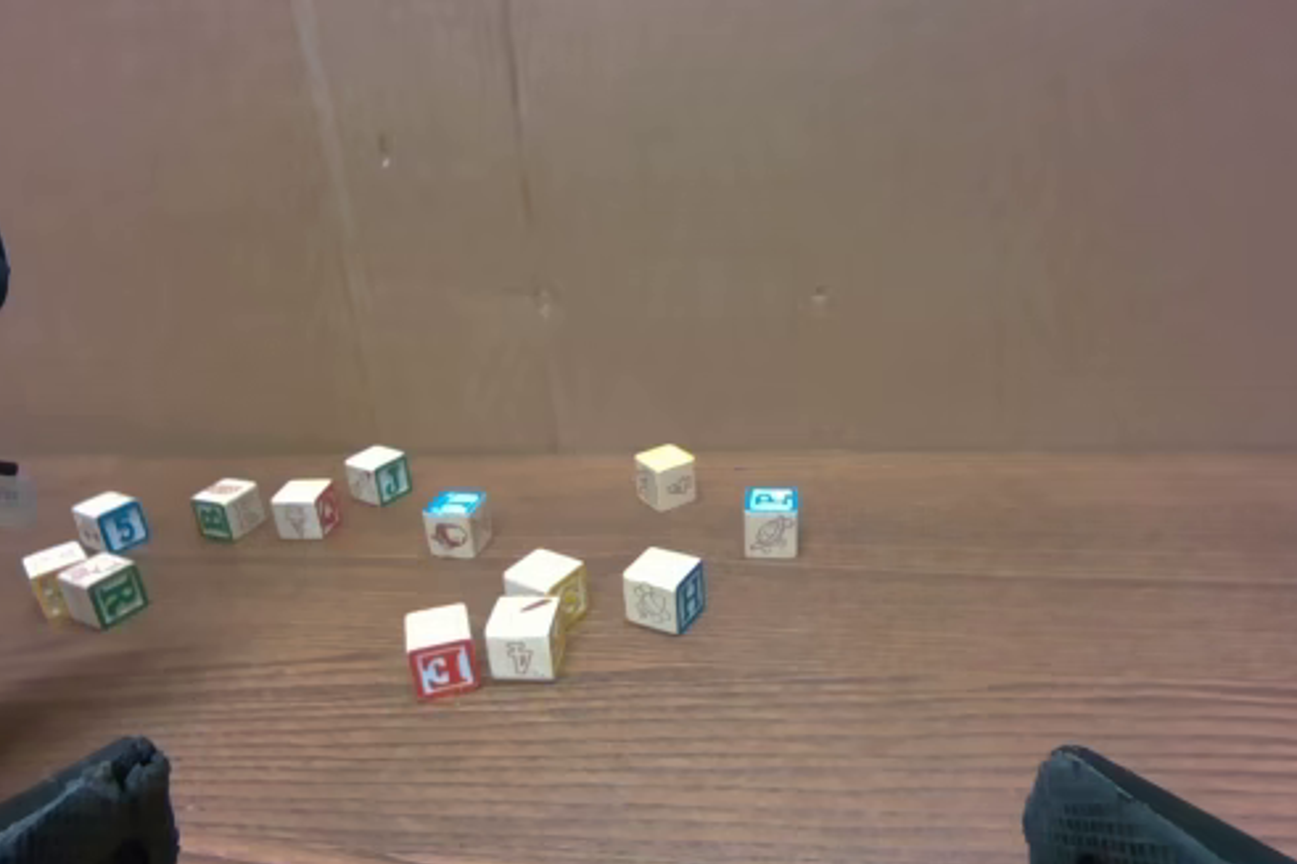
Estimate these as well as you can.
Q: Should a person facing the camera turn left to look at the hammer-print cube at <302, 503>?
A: no
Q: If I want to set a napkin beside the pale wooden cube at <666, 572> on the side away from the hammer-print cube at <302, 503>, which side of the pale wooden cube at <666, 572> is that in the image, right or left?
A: right
